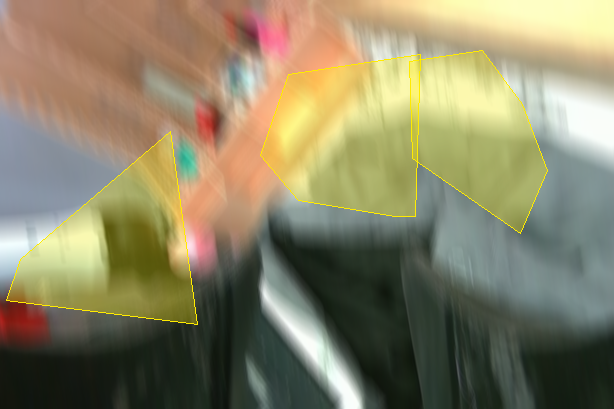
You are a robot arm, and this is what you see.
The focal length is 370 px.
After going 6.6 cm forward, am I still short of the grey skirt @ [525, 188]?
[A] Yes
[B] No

[A]

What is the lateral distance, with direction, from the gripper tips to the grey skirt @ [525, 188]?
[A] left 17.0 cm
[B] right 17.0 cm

[B]

